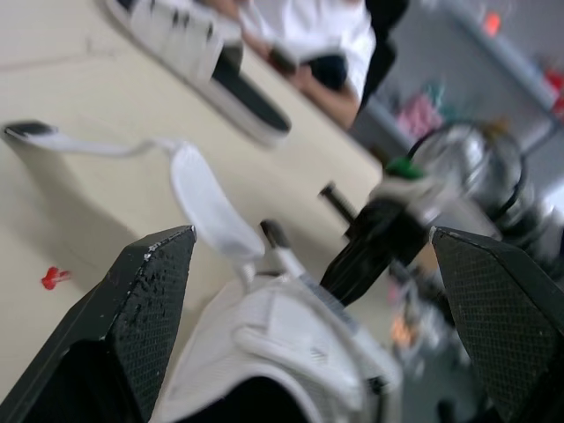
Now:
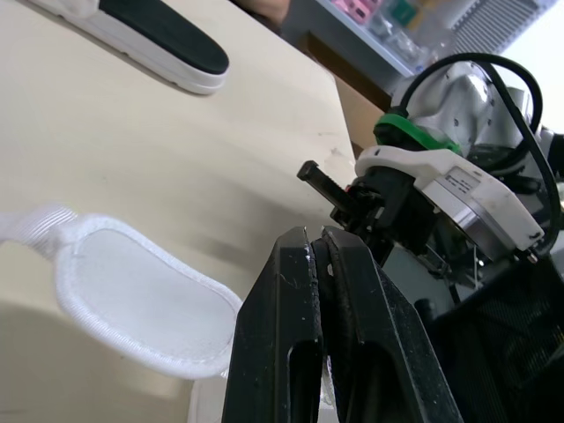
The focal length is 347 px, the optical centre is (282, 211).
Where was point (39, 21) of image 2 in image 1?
[172, 79]
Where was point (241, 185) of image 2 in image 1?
[281, 210]
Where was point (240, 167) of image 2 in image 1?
[283, 199]
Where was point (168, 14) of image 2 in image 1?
[256, 90]
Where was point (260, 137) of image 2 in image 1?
[305, 186]
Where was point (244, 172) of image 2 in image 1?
[286, 202]
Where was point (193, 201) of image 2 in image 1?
[242, 204]
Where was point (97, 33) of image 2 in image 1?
[205, 91]
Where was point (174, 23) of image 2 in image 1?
[258, 96]
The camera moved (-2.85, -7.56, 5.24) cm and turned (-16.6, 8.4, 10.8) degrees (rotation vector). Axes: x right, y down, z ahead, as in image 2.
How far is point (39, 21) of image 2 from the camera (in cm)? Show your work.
In image 1: (172, 79)
Lens distortion: small
With the camera's turn undone = (172, 79) rotated by (16.6, -8.4, -10.8) degrees = (47, -33)
Disparity in y = -33 − 21 = -54 px
Pixels from centre = -33 − 211 = -244 px
Depth = (focal length × move down − pixels from centre × move ahead) / disparity = (347 × (-7.56) − (-244) × 5.24) / (-54) = (-2623.32 − (-1278.56)) / (-54) = -1344.76 / (-54) = 24.9 cm
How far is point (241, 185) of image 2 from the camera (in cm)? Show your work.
In image 1: (281, 210)
Lens distortion: small
With the camera's turn undone = (281, 210) rotated by (16.6, -8.4, -10.8) degrees = (218, 112)
Disparity in y = 112 − 185 = -73 px
Pixels from centre = 112 − 211 = -99 px
Depth = (focal length × move down − pixels from centre × move ahead) / disparity = (347 × (-7.56) − (-99) × 5.24) / (-73) = (-2623.32 − (-518.76)) / (-73) = -2104.56 / (-73) = 28.8 cm
